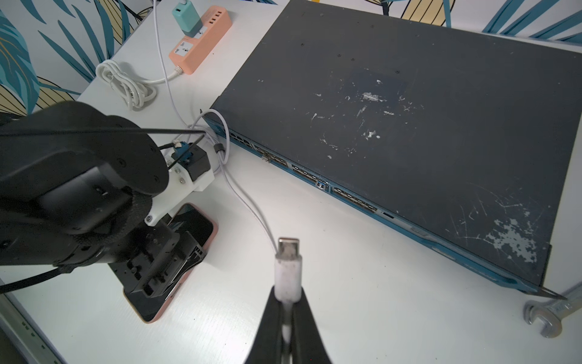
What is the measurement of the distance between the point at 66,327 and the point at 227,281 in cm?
25.4

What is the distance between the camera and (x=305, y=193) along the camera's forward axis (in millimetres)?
306

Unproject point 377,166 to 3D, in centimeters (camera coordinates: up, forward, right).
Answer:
(1.5, 25.5, 11.4)

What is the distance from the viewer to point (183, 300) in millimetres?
285

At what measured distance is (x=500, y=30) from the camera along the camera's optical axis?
0.35 meters

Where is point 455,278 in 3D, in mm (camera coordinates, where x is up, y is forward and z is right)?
(-107, 237, 197)

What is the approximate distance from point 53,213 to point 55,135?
46 mm

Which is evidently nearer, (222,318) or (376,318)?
(376,318)

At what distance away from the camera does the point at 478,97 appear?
0.856 feet

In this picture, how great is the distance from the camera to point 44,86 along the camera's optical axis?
48.7 cm

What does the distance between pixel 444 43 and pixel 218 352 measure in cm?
50.1

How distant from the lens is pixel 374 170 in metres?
0.25

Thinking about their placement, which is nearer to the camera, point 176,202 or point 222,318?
point 176,202

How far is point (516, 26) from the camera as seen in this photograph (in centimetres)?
34.3

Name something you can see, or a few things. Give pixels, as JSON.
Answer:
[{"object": "charging cable", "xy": [249, 205]}, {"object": "wrench", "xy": [546, 315]}]

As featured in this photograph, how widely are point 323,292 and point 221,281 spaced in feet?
0.46

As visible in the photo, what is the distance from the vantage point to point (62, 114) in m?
0.11

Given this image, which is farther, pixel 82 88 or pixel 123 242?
pixel 82 88
